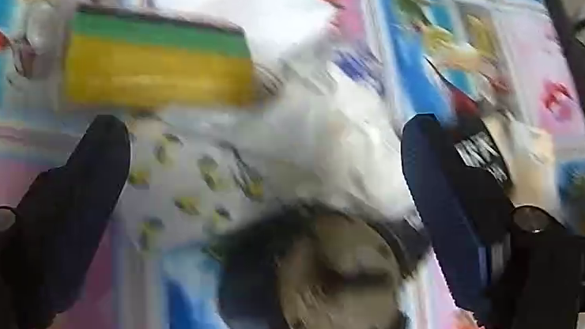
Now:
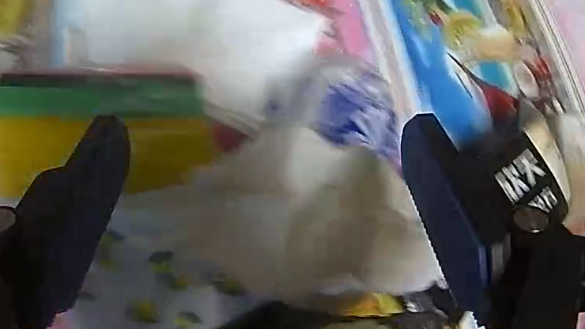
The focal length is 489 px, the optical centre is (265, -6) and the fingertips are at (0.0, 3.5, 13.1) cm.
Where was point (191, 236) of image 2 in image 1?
[230, 150]
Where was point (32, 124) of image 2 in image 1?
[113, 47]
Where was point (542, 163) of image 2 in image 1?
[496, 147]
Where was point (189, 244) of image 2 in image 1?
[228, 156]
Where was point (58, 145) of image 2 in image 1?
[132, 66]
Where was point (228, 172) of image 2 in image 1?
[260, 108]
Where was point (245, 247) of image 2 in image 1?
[268, 166]
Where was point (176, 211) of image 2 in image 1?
[222, 128]
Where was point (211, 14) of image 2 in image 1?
out of view
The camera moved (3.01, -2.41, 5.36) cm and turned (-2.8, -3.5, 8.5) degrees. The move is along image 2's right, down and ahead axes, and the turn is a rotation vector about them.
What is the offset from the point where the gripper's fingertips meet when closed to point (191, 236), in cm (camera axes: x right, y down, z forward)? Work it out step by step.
Same point in image 1: (230, 150)
Lens distortion: too large to triangulate
Depth ~ 14.3 cm
Right of the camera ~ -2.4 cm
Down from the camera ~ 7.8 cm
From the fingertips = (right, down, depth) - fingertips = (-2.4, 7.8, 14.3) - (0.0, 3.5, 13.1) = (-2.4, 4.3, 1.2) cm
Between the fingers? no
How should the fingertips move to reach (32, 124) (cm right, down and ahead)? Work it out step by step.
Same point in image 1: (113, 47)
Lens distortion: too large to triangulate
Depth ~ 14.8 cm
Right of the camera ~ -7.9 cm
Down from the camera ~ 4.4 cm
From the fingertips = (right, down, depth) - fingertips = (-7.9, 4.4, 14.8) - (0.0, 3.5, 13.1) = (-7.9, 0.9, 1.7) cm
Between the fingers? no
